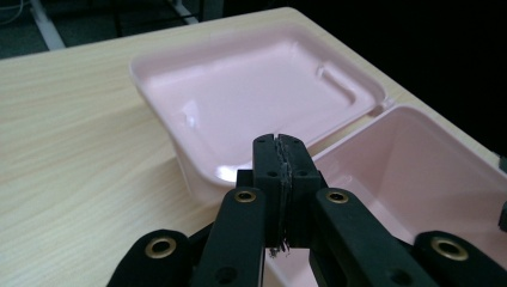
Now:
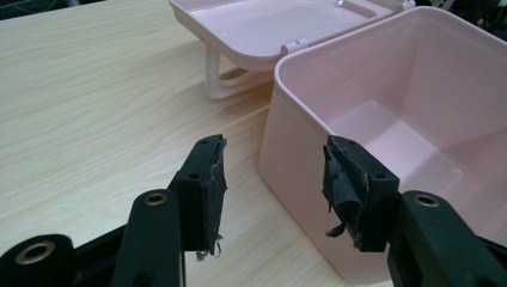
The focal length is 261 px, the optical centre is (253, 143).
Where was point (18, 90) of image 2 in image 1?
out of view
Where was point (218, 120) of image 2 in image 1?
[185, 204]
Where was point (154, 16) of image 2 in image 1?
[122, 69]
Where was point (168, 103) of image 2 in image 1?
[129, 183]
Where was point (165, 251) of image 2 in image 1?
on the gripper
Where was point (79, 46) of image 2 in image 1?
[30, 107]
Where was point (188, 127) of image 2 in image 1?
[150, 215]
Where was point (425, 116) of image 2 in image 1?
[400, 200]
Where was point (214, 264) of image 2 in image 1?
out of view
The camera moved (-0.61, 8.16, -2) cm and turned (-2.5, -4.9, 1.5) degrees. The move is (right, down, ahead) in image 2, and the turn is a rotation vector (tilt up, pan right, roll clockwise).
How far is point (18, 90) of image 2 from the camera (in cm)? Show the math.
In image 1: out of view, so can't triangulate
Depth by eye ≈ 29.6 cm
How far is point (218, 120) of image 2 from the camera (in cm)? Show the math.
In image 1: (185, 204)
Lens distortion: small
With the camera's turn undone = (185, 204) rotated by (2.5, 4.9, -1.5) degrees = (210, 193)
Shift in y = 193 - 120 = 73 px
Pixels from centre = 193 - 143 = 50 px
Depth = (focal length · move down - pixels from centre · move ahead) / shift = (261 · 8.16 - 50 · (-2)) / 73 = (2129.76 - (-100)) / 73 = 2229.76 / 73 = 30.5 cm
